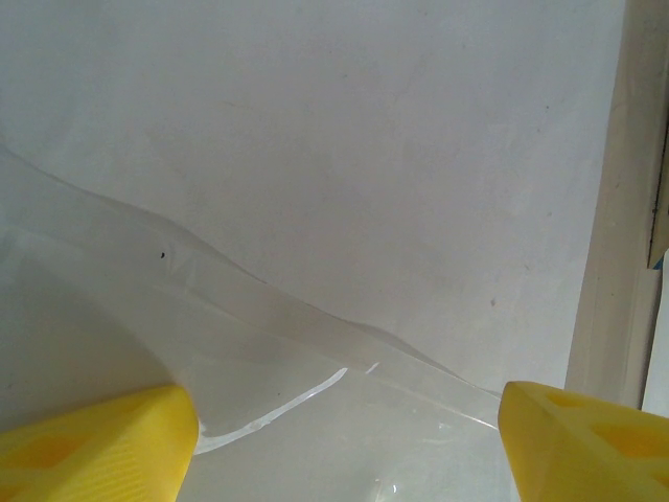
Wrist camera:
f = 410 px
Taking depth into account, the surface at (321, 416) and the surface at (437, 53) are 10 cm apart.
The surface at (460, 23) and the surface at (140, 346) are 11 cm apart.
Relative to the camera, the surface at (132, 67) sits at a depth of 7 cm.
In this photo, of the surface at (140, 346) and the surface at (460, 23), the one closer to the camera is the surface at (140, 346).
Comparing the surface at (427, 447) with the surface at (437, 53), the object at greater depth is the surface at (427, 447).
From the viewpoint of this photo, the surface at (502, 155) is 12 cm away.
